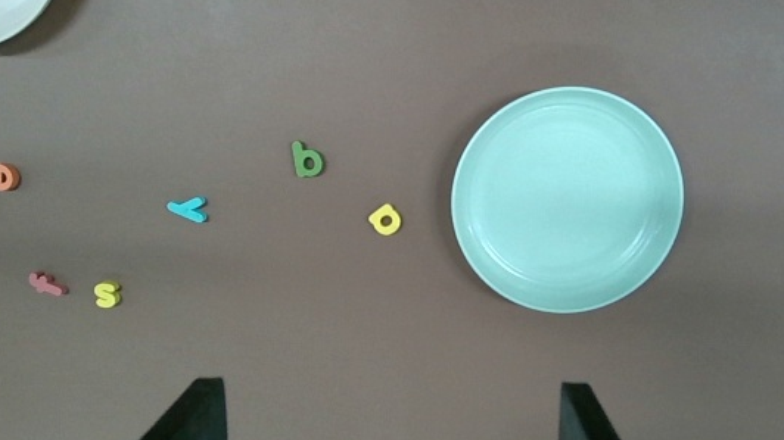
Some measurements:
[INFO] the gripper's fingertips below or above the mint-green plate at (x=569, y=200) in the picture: below
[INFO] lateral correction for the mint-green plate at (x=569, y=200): right
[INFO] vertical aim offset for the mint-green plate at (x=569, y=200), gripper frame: 0.008 metres up
